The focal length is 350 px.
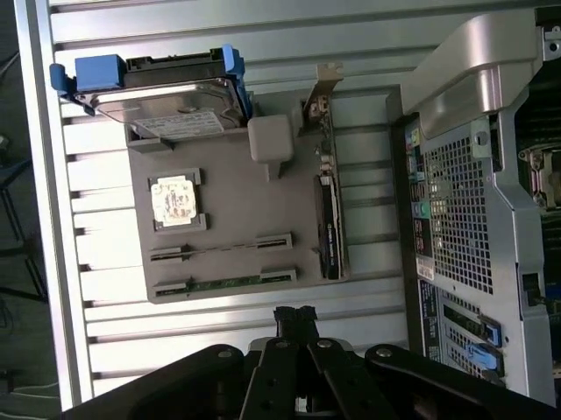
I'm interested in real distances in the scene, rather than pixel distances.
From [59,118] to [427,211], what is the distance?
39.1cm

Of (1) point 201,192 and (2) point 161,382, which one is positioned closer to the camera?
(2) point 161,382

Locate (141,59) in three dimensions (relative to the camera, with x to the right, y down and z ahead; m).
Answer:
(-0.087, -0.097, 0.215)

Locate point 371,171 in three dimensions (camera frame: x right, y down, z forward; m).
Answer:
(0.099, -0.046, 0.373)

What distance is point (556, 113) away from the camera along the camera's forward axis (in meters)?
0.352

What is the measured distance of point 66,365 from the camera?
372 mm

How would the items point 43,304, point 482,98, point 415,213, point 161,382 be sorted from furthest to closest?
1. point 43,304
2. point 415,213
3. point 482,98
4. point 161,382

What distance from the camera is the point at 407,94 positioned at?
30.3 centimetres

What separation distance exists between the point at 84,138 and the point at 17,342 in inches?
49.08

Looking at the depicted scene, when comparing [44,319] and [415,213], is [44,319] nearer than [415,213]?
No

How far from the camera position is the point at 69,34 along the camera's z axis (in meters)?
0.367

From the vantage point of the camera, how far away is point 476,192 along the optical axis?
0.241 m

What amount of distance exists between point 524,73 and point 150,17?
35.3cm

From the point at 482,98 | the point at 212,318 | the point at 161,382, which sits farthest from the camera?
the point at 212,318

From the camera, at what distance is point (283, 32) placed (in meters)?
0.369

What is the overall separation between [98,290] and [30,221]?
104.6 cm

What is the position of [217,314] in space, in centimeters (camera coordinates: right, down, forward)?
(-6.7, 10.9, 37.3)

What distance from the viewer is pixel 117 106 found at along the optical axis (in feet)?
0.756

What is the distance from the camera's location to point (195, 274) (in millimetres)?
364

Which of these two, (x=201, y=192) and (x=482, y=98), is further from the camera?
(x=201, y=192)

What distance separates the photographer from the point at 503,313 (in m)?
0.222

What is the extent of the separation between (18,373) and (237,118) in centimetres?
145.2

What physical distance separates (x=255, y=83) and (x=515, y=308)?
0.307 m
